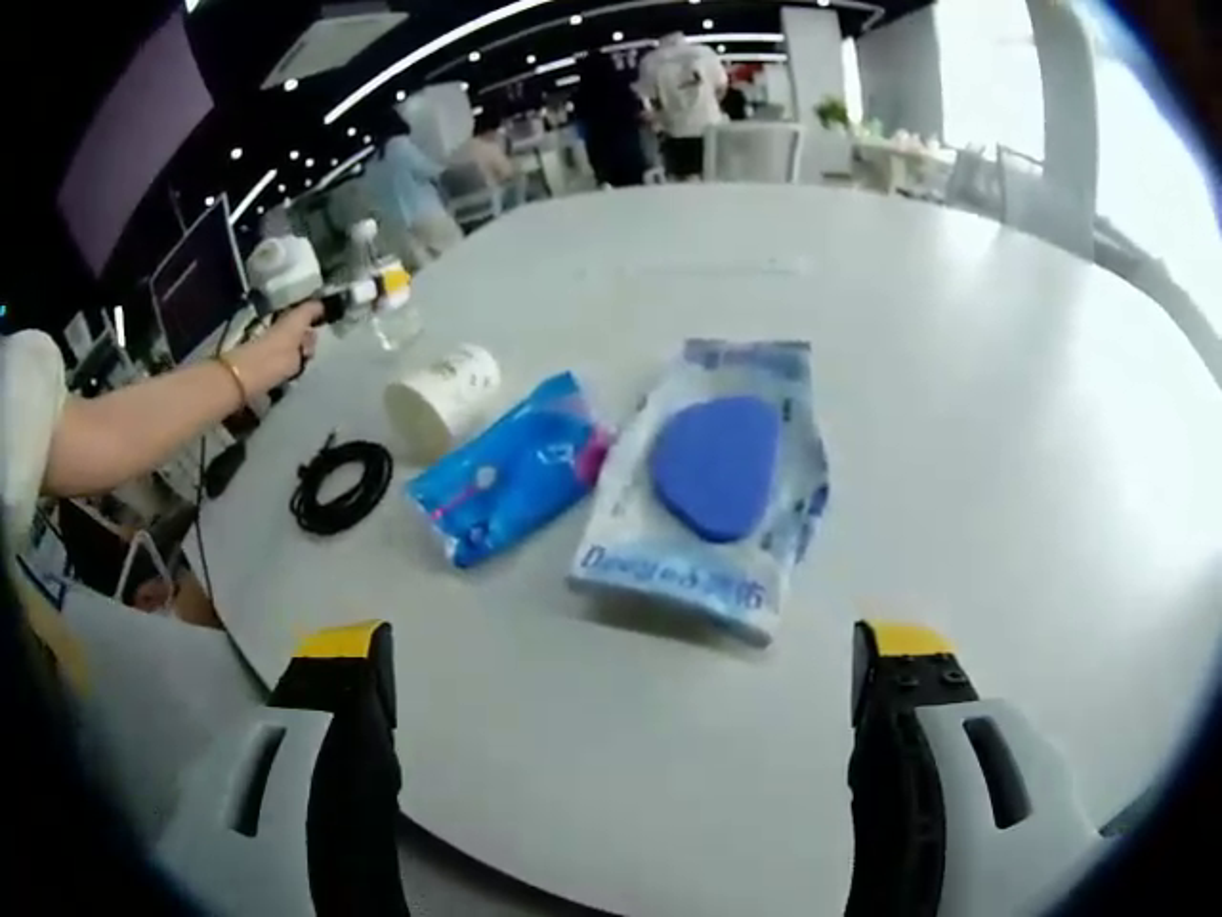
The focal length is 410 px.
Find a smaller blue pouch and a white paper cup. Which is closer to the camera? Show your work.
Smaller blue pouch: pixel (506, 470), depth ≈ 24.0 cm
White paper cup: pixel (443, 398), depth ≈ 27.3 cm
Comparison: 24.0 < 27.3
Answer: smaller blue pouch
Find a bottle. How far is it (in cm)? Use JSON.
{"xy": [390, 291], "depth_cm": 37.6}
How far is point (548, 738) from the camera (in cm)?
15.2
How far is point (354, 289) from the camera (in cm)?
32.4
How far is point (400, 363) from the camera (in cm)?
43.9
